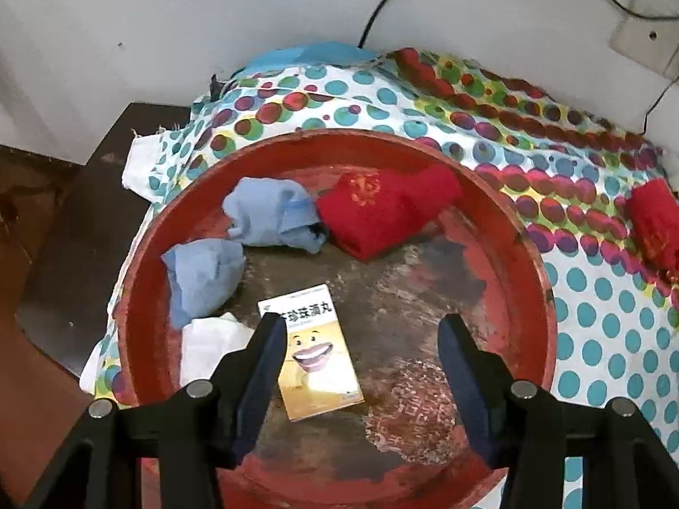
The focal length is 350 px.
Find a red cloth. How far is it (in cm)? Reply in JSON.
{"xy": [368, 213], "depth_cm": 25.8}
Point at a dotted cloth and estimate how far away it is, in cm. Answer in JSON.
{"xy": [567, 169], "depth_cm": 34.6}
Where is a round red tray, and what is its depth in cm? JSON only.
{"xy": [381, 471], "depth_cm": 20.9}
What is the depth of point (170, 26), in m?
0.43
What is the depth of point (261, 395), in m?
0.09
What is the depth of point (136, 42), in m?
0.47
